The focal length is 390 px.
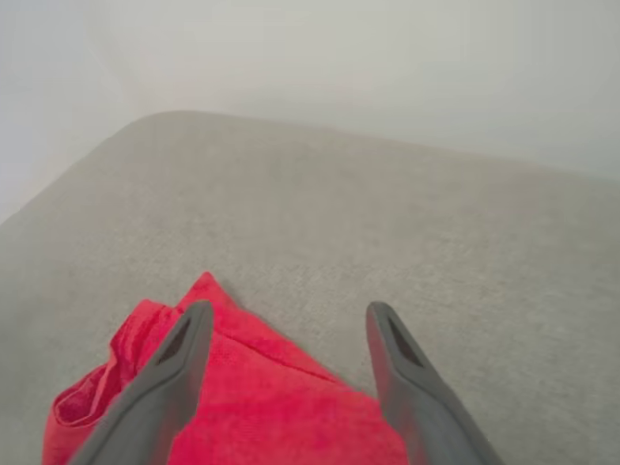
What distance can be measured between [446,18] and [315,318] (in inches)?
15.46

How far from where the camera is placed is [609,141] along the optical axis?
463 mm

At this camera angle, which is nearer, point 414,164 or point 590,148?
point 414,164

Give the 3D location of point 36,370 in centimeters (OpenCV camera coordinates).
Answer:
(-23.2, 11.8, 31.3)

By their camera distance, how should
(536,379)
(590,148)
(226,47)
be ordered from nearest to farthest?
1. (536,379)
2. (590,148)
3. (226,47)

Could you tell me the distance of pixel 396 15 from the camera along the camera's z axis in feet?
1.614

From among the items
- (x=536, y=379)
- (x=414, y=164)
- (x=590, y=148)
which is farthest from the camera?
(x=590, y=148)

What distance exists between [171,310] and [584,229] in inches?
11.48

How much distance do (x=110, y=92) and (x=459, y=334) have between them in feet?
3.566

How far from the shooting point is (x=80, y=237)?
16.28 inches

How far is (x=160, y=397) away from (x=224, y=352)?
17.3 cm

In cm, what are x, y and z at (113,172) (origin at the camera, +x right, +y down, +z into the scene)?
(-25.9, -8.0, 50.6)

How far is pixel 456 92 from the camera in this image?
1.716 ft

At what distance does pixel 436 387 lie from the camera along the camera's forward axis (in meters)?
0.079

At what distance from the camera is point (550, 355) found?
224 mm

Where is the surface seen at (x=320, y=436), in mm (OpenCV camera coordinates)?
(6, 109, 207)

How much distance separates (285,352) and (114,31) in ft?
2.997

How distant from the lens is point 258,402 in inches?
8.61

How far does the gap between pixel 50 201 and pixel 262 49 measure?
0.404 metres

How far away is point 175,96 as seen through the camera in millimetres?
916

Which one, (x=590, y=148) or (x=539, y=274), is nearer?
(x=539, y=274)

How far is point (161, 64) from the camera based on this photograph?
2.803ft

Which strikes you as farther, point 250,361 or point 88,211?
point 88,211
